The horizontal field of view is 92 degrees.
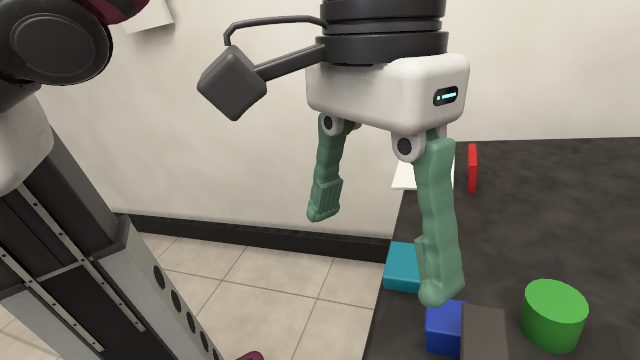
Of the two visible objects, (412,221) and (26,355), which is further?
(26,355)

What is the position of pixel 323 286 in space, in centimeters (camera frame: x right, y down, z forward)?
(1.6, 50.1, 147.2)

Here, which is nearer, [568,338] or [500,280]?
[568,338]

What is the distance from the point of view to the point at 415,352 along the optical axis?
15.88 inches

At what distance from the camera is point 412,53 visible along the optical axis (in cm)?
14.2

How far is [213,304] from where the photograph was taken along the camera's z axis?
1520mm

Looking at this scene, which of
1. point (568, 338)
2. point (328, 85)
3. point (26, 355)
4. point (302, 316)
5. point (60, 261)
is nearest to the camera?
point (328, 85)

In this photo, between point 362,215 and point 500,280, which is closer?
point 500,280

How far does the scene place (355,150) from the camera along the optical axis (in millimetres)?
1264

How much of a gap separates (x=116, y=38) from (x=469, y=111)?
1.480 m

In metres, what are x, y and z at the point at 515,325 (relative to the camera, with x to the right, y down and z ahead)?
(0.254, 0.189, 0.406)

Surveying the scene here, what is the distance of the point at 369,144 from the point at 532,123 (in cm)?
53.4

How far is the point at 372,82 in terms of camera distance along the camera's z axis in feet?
0.494

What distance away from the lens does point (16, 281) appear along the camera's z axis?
514 mm

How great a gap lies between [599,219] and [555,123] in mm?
563

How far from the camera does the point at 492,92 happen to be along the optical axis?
0.972m

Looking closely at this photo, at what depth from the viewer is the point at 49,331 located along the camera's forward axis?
0.566 meters

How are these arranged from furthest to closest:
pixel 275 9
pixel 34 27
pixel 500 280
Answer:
pixel 275 9, pixel 500 280, pixel 34 27

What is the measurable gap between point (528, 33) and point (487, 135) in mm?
317

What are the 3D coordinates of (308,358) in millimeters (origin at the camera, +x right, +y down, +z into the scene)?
(-44, 685, 1200)

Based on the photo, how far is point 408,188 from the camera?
69.3cm

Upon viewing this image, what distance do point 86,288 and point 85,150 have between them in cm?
178.3

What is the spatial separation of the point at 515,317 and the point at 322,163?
369 mm
